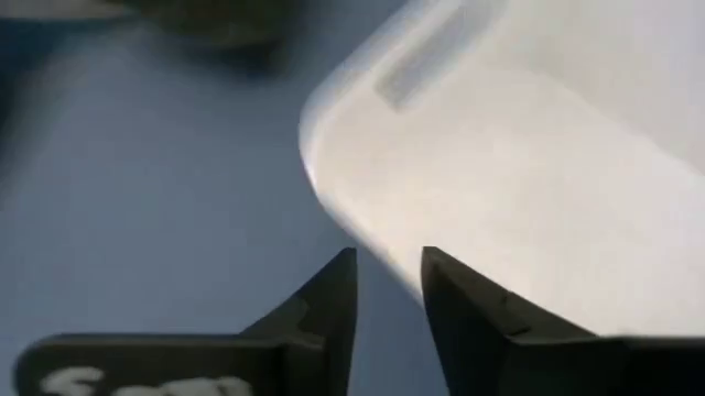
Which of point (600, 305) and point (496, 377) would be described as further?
point (600, 305)

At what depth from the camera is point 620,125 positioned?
6.78 inches

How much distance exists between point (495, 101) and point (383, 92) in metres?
0.06

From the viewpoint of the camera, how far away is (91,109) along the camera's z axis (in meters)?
0.23

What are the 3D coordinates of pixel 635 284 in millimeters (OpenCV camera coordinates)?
(120, 37, 152)

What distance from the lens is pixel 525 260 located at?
6.40 inches

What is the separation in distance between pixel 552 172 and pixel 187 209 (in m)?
0.19

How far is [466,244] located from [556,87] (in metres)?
0.10

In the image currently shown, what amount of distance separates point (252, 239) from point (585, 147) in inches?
6.79

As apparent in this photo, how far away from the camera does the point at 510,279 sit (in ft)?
0.53

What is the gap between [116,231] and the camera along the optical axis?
201 mm

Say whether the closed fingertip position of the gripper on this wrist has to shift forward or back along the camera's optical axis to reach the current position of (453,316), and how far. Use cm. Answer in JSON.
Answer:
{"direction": "back", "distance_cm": 3.0}

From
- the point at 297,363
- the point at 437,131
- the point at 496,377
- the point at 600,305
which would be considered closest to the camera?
the point at 297,363

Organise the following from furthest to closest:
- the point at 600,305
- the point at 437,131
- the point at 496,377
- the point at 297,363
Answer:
the point at 437,131 → the point at 600,305 → the point at 496,377 → the point at 297,363

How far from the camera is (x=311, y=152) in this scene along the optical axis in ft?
0.64

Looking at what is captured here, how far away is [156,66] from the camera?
0.23m

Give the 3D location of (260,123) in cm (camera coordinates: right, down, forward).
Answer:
(-5.5, -4.4, 20.6)

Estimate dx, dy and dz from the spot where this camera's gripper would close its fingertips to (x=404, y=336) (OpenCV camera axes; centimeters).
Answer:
(1.2, 4.3, 5.2)

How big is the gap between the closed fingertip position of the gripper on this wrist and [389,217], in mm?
71

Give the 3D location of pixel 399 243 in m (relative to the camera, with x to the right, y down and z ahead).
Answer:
(0.021, 0.021, 0.174)

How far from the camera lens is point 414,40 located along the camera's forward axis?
0.21 m

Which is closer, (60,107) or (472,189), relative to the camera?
(472,189)

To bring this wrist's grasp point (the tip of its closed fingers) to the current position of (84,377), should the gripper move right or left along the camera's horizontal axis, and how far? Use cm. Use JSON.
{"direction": "left", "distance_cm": 3.8}

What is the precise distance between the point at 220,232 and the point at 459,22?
0.587 ft

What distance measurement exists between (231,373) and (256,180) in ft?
0.55

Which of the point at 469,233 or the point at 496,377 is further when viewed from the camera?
the point at 469,233

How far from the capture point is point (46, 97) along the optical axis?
0.24m
